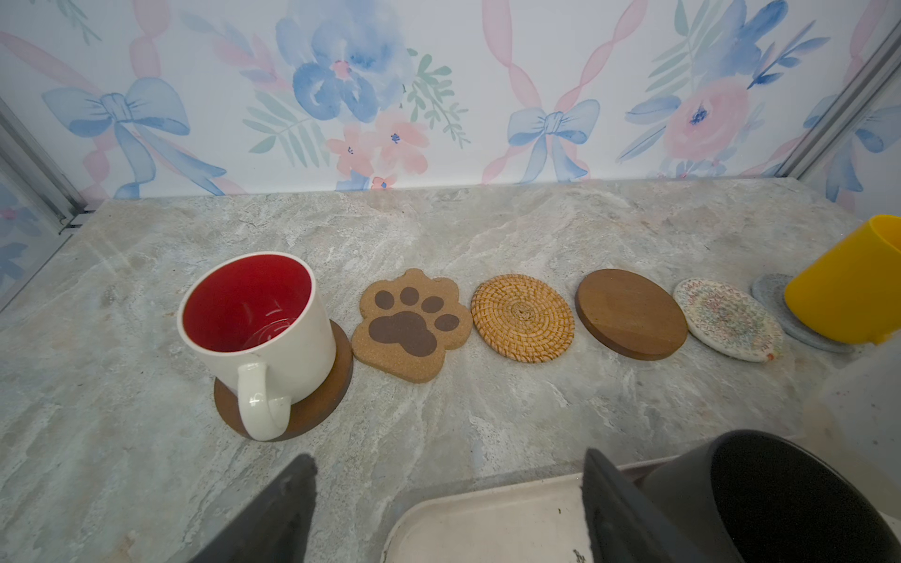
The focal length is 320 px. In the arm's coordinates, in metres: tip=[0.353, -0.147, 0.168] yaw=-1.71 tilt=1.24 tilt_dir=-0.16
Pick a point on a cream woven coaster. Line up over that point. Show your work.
Cream woven coaster: at (729, 319)
Going straight down, the gripper lands at: (429, 551)
Error right in the image: about 0.318 m
Error up in the image: about 0.181 m
Image right, in the arm's axes = (cos(yaw), sin(yaw)) = (cos(-1.71), sin(-1.71)) = (-0.139, -0.990)
Image up, in the arm's axes = (-sin(yaw), cos(yaw)) = (0.990, -0.139)
Move = error right * image right + error up * image up = 0.318 * (-0.139, -0.990) + 0.181 * (0.990, -0.139) = (0.135, -0.340) m
Target = tip + move = (0.353, -0.147) + (0.135, -0.340) = (0.488, -0.487) m
Distance to move = sqrt(0.135^2 + (-0.340)^2) = 0.366 m
Lined up to begin with (within 0.02 m)? 0.366 >= 0.02, so no
